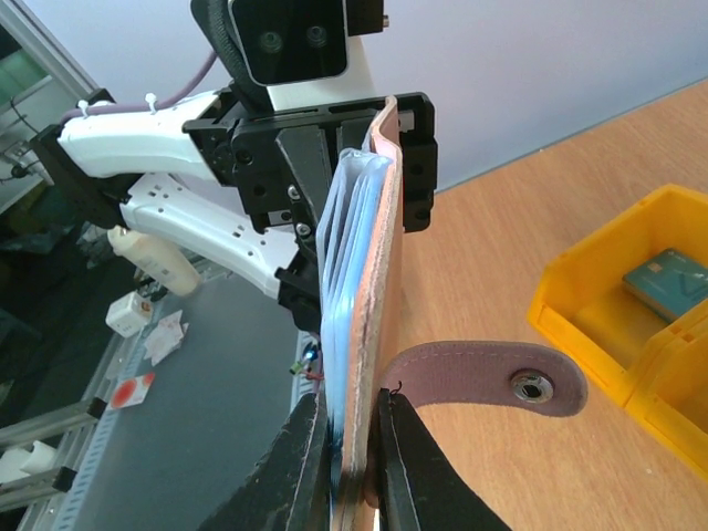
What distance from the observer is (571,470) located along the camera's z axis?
1.155 feet

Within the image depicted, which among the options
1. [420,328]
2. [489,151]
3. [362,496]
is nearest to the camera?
[362,496]

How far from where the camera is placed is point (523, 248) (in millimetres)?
534

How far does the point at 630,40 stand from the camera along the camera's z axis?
0.622 meters

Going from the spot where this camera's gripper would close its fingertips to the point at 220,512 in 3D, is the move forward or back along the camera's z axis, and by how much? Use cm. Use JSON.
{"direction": "back", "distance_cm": 4.3}

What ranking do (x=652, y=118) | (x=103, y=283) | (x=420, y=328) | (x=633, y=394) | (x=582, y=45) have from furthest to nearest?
(x=103, y=283) → (x=582, y=45) → (x=652, y=118) → (x=420, y=328) → (x=633, y=394)

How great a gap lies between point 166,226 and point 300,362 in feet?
0.722

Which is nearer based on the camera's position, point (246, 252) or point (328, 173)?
point (328, 173)

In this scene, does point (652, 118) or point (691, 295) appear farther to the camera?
point (652, 118)

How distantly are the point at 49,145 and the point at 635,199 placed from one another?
2.061ft

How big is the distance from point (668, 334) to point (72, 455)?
800mm

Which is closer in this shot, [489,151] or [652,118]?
[652,118]

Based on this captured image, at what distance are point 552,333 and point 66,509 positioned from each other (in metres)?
0.675

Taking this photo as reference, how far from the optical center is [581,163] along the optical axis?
58.7cm

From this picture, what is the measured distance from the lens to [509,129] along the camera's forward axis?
711 millimetres

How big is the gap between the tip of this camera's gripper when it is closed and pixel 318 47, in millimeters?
145

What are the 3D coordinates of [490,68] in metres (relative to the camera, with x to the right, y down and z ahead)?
(0.209, -0.291, 0.646)

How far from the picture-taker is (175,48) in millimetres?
618

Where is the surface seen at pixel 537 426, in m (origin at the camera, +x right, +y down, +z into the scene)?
(0.167, 0.147, 0.388)

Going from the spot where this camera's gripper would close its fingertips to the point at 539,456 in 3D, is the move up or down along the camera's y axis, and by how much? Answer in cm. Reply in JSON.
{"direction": "down", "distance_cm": 13.3}

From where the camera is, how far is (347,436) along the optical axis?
0.074 meters

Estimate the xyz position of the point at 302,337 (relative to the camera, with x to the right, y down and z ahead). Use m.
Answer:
(-0.068, 0.106, 0.611)

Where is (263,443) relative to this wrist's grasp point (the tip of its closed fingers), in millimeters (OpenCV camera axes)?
(-105, 182, 423)

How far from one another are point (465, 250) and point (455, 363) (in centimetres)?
48.1

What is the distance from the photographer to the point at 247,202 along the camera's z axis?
22.2 centimetres

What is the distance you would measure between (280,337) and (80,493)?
1.166ft

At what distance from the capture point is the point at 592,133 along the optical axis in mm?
618
